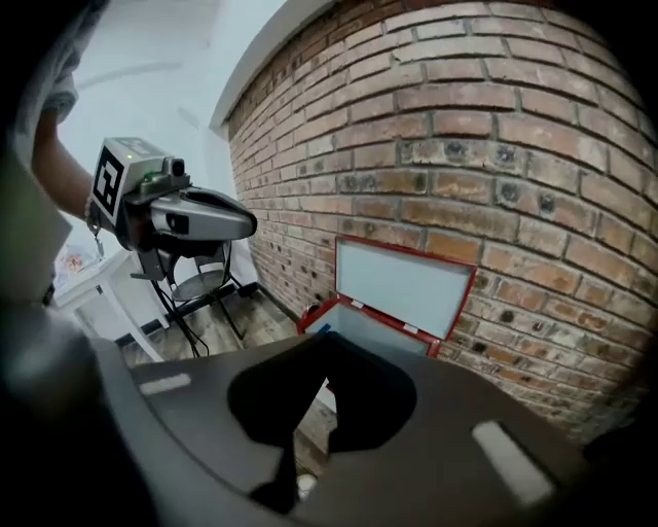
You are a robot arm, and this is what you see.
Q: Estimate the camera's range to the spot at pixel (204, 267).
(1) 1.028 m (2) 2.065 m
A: (1) 1.028 m
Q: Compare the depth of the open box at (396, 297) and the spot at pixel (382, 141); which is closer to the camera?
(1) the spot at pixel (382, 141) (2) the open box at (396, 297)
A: (1) the spot at pixel (382, 141)
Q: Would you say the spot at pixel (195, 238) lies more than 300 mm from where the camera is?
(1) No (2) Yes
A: (1) No
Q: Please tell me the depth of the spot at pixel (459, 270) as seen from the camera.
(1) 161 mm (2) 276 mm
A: (2) 276 mm
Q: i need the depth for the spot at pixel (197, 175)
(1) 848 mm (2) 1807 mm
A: (1) 848 mm
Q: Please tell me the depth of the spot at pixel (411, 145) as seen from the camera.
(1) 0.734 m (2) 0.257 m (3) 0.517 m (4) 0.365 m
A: (2) 0.257 m
